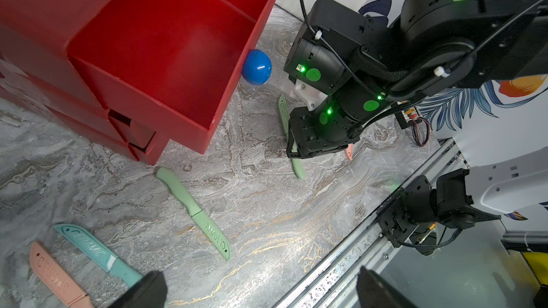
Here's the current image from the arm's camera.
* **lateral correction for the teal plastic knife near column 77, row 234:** left
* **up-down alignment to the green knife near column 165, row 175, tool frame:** 0.066 metres down
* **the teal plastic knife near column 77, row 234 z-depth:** 0.268 metres
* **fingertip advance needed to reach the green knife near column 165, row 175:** 0.215 metres
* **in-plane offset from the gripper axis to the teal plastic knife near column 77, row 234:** 0.240 metres left, 0.107 metres down
